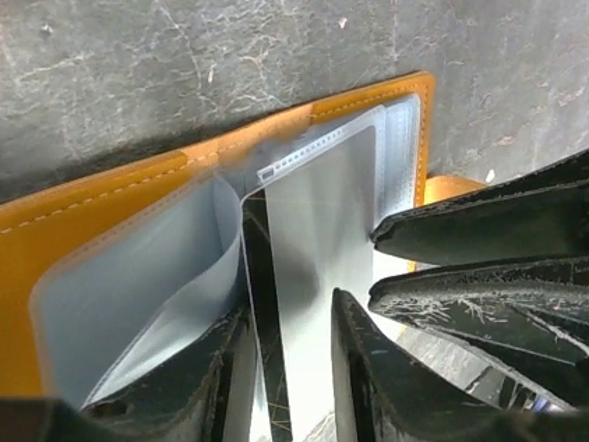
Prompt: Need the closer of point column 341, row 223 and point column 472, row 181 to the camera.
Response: point column 341, row 223

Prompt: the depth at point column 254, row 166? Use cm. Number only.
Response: 13.4

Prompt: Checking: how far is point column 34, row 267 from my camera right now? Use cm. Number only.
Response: 10.0

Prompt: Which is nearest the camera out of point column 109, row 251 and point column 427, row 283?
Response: point column 109, row 251

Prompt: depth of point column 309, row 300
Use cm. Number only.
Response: 16.3

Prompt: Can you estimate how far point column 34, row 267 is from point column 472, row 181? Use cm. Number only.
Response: 17.5

